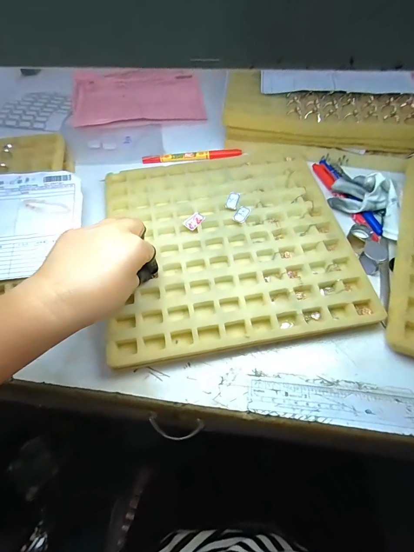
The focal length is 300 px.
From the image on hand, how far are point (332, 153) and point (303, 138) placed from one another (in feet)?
0.153

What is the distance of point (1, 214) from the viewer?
0.327 meters

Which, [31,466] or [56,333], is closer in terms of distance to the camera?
[56,333]

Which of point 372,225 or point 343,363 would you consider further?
point 372,225

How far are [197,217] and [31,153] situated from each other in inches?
9.07

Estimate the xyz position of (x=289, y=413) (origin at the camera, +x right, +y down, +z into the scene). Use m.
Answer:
(0.072, 0.119, 0.263)

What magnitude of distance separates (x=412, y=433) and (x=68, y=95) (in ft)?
2.233

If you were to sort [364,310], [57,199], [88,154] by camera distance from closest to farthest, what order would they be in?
[364,310] < [57,199] < [88,154]

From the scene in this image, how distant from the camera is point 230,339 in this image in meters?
0.283

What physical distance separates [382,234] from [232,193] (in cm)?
18.3

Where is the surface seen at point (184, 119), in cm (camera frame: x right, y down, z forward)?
(-3.6, -25.4, 49.4)

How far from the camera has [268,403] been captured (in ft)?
0.878

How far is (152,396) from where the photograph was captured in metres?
0.272

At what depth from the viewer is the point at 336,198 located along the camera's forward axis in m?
0.380

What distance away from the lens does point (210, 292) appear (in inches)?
12.27

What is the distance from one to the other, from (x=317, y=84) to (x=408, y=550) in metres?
0.659

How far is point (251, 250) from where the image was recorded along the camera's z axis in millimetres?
337

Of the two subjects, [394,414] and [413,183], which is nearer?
[394,414]

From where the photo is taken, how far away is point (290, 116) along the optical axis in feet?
1.337

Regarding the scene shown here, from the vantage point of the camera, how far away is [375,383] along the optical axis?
0.275 meters

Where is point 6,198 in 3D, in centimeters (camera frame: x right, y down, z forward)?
(-22.4, -8.6, 34.0)

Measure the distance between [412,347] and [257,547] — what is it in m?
0.257

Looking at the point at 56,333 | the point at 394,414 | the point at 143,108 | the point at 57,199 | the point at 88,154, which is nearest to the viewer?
the point at 56,333
